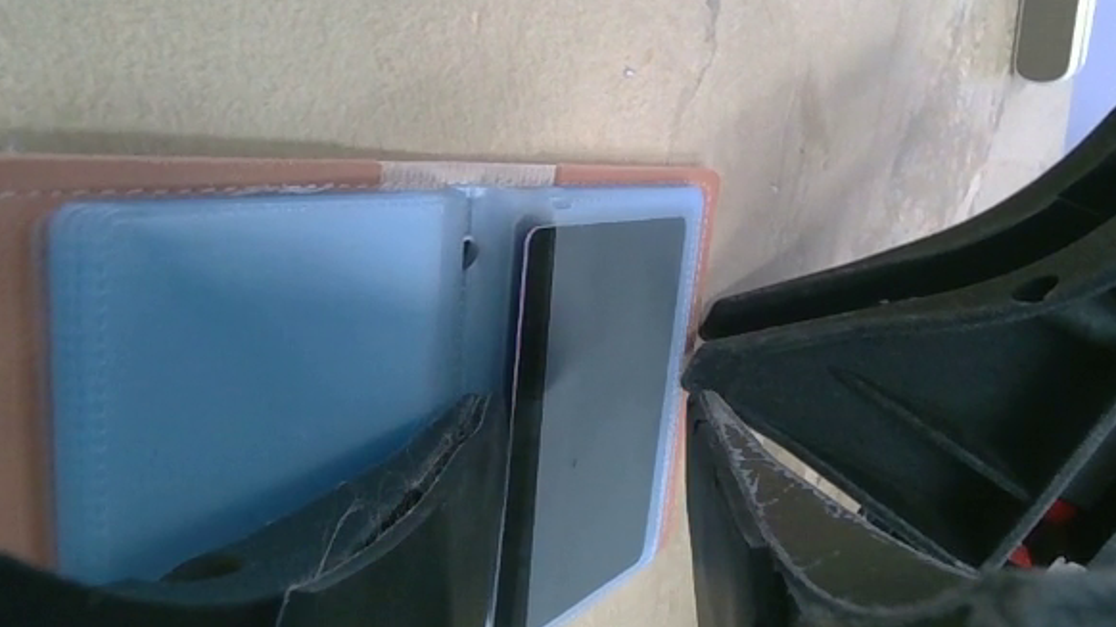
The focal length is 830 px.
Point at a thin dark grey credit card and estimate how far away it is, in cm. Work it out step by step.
Pixel: (589, 397)
Edge pixels: (569, 610), (608, 223)
Span in pixels = √((608 - 569)² + (610 - 223)²) = 389 px
Real span ≈ 8.6 cm
Depth = focal length × real span / span in pixels = 830 × 8.6 / 389 = 18.3 cm
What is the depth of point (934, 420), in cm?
18.0
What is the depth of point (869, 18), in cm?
27.5
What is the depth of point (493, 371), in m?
0.15
